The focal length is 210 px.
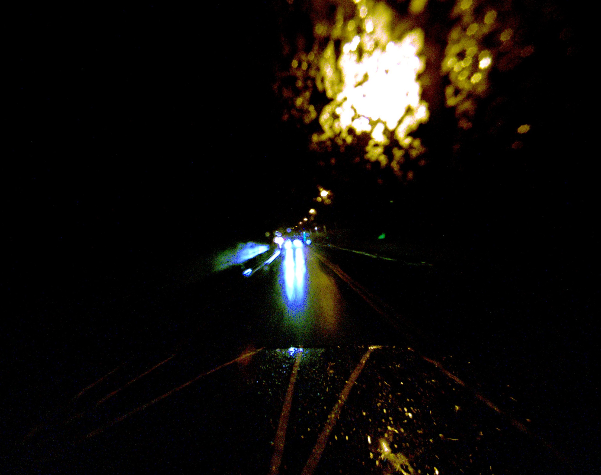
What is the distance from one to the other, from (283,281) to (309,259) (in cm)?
803

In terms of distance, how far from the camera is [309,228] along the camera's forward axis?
67.6 m

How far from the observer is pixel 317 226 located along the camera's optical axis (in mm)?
52316

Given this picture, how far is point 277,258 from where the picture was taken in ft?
58.3

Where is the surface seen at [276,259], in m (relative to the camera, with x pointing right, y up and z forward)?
(-1.97, -1.57, 16.65)

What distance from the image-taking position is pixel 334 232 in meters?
36.6

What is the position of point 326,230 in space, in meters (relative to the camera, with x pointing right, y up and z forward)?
(5.18, 1.89, 44.60)

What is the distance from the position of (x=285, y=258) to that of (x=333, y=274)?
325 inches

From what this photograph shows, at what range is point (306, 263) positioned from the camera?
44.5 feet

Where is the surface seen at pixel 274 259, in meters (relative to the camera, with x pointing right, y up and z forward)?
(-2.12, -1.54, 16.49)

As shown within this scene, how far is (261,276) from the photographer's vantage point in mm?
9593

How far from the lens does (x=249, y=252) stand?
14774 millimetres

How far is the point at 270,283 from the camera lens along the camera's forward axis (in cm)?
793

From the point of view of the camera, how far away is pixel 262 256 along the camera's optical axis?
17954 millimetres

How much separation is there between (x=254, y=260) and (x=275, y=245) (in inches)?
804
